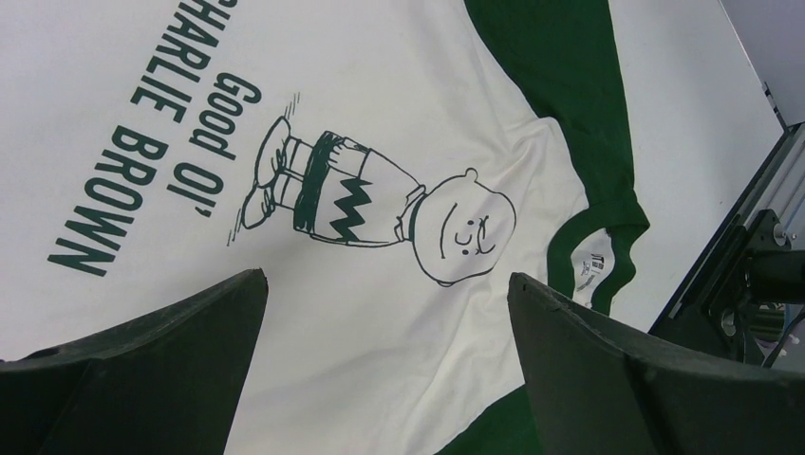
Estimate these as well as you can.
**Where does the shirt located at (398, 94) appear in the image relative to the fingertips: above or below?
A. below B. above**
B

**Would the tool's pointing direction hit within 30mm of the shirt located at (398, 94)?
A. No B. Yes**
A

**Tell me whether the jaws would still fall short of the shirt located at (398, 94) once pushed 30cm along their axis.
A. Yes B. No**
B

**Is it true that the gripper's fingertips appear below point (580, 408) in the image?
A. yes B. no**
B

